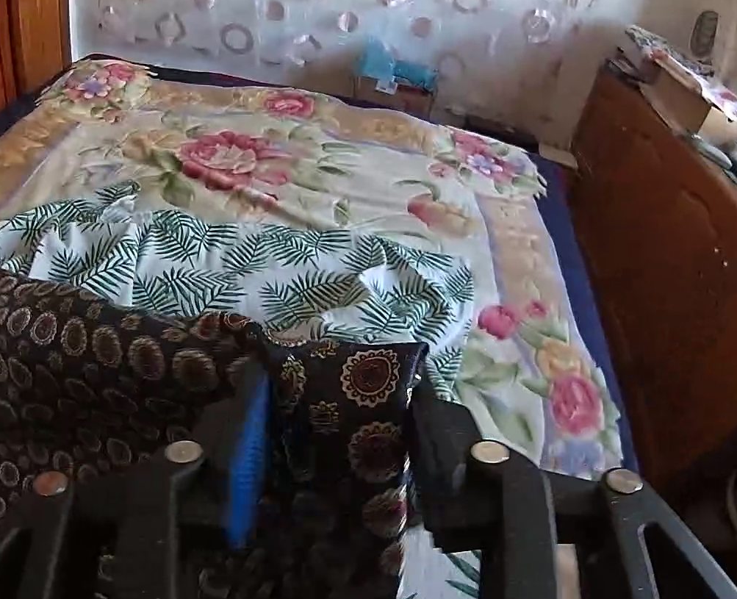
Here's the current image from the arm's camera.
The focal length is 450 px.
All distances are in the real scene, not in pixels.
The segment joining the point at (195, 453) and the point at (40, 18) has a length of 88.5 inches.
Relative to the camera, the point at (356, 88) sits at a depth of 65.8 inches.
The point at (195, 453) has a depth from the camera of 3.0 inches.
